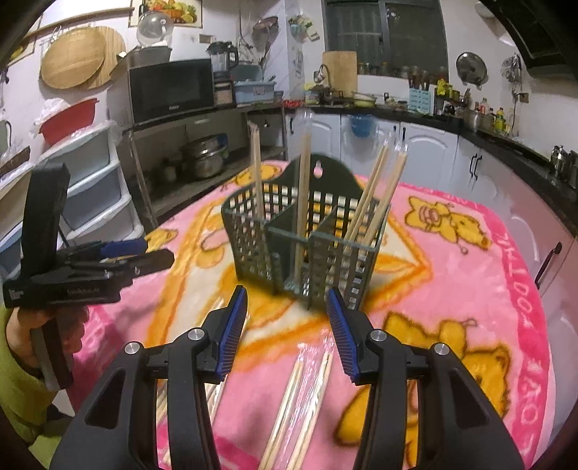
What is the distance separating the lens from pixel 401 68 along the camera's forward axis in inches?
51.72

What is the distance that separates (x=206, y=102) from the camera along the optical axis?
83.3 cm

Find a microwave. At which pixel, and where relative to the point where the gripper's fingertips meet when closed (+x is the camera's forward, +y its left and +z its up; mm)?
(170,90), offset (556, 490, 653)

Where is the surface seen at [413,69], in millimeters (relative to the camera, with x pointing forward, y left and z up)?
(1253, -1095, 1448)

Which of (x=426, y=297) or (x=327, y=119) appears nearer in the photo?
(x=426, y=297)

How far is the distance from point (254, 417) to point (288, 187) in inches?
10.32

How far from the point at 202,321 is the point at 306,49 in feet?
7.59

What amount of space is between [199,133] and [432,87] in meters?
1.90

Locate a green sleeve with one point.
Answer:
[18, 394]

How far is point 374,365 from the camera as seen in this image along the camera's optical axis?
0.07m

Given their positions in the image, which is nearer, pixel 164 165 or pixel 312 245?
pixel 312 245

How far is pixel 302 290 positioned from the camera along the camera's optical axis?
0.25 meters

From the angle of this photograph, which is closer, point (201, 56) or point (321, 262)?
point (321, 262)

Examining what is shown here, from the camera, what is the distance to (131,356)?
58mm

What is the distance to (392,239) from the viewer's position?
36.0 centimetres

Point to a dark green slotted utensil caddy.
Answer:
(307, 250)

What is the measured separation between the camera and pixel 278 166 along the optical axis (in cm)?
68.8

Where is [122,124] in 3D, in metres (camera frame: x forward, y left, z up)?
(0.682, 0.728, 0.503)

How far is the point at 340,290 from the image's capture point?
21.9cm

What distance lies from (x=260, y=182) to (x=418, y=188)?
482mm
